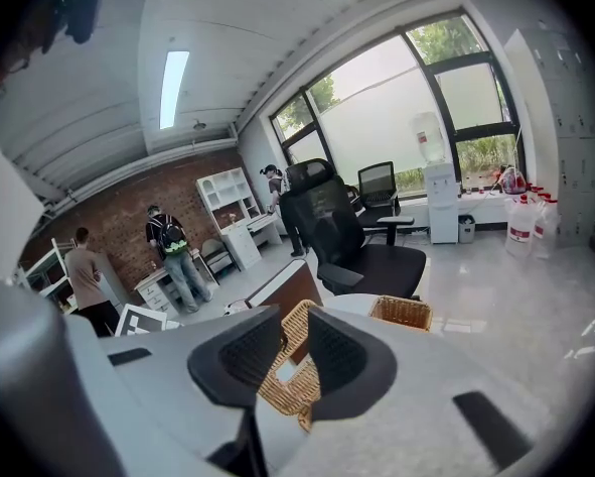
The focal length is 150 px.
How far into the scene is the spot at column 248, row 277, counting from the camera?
About 247.6 cm.
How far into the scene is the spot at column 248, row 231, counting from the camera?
About 290.0 cm.
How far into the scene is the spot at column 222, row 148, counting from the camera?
About 304.1 cm.
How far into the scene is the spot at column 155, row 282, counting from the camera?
About 183.0 cm.
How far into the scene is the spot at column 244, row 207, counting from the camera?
About 327.3 cm.
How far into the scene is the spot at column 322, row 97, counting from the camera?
About 188.0 cm.
